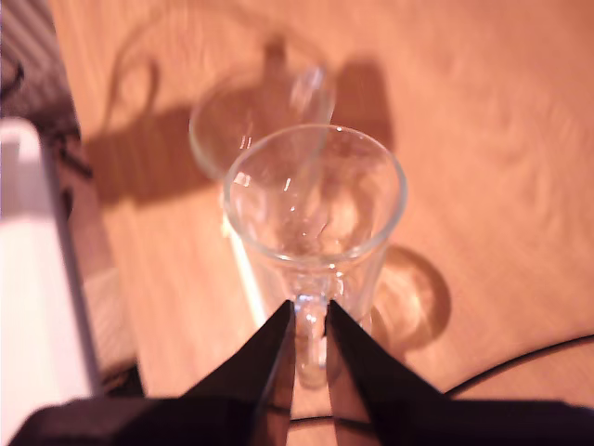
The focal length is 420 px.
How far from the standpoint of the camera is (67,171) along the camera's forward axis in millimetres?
1222

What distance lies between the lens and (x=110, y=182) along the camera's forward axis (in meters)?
0.314

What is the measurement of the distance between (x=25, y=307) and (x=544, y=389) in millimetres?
331

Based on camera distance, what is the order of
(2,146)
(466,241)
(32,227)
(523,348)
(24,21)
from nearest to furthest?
(523,348) → (466,241) → (32,227) → (2,146) → (24,21)

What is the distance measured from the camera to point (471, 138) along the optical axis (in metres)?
0.303

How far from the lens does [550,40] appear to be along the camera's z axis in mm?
327

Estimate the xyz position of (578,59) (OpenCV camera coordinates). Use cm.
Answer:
(20.8, -12.4, 31.9)

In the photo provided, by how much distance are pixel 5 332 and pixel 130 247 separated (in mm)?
97

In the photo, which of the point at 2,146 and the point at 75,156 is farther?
the point at 75,156

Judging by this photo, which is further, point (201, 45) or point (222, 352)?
point (201, 45)

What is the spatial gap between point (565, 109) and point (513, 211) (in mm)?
92

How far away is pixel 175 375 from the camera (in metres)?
0.260

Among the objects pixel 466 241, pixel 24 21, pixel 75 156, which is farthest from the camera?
pixel 75 156

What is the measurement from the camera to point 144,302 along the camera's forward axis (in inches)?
10.98

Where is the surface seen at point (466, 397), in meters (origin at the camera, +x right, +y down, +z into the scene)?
(0.094, 0.100, 0.244)

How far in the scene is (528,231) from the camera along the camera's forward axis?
0.905 ft

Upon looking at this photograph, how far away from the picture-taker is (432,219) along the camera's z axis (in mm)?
284

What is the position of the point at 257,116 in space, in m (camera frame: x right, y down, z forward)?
(-0.035, -0.082, 0.324)

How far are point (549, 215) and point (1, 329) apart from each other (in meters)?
0.372

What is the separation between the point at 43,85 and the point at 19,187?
929 millimetres

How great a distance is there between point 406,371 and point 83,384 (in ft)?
0.821

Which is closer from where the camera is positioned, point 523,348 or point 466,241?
point 523,348

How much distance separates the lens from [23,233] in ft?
1.008
